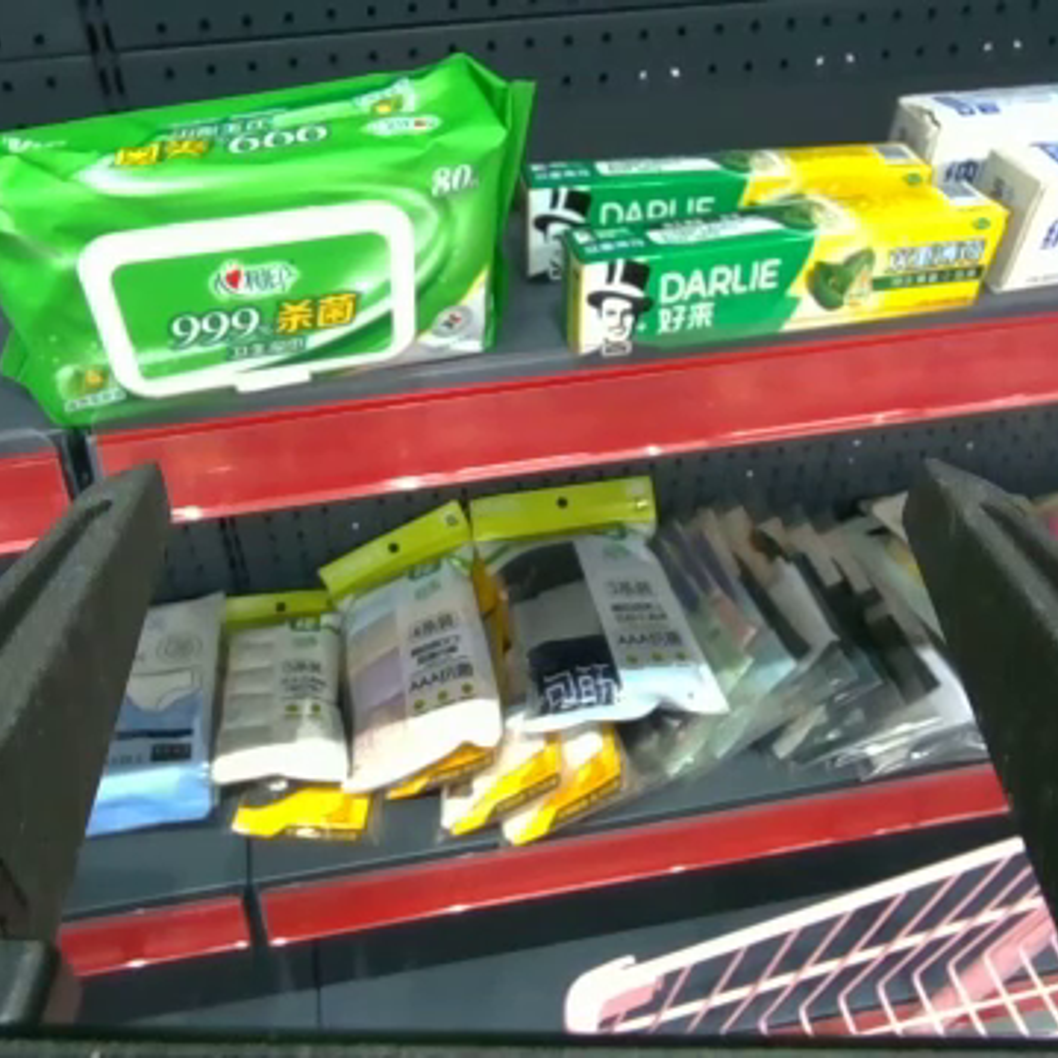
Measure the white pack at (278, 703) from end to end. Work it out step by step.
Physical size ≈ 16.7 cm
Endpoints: (276, 595), (281, 777)
Size in the image = √((281 − 276)² + (777 − 595)²) = 182 px
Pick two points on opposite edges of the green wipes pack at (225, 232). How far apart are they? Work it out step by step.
Physical size ≈ 10.9 cm
Endpoints: (206, 103), (249, 388)
Size in the image = √((249 − 206)² + (388 − 103)²) = 288 px
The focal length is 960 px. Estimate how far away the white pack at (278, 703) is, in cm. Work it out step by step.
Distance from the camera = focal length × physical size ÷ size in the image = 960 × 16.7 ÷ 182 = 88.1 cm
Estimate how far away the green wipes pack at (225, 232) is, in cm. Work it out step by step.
Distance from the camera = focal length × physical size ÷ size in the image = 960 × 10.9 ÷ 288 = 36.3 cm
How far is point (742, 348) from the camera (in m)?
0.42
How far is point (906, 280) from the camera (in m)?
0.42
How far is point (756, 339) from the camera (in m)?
0.42
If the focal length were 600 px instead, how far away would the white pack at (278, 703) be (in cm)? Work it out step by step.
Distance from the camera = focal length × physical size ÷ size in the image = 600 × 16.7 ÷ 182 = 55.1 cm
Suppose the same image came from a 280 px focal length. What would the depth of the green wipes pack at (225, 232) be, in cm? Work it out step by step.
Distance from the camera = focal length × physical size ÷ size in the image = 280 × 10.9 ÷ 288 = 10.6 cm
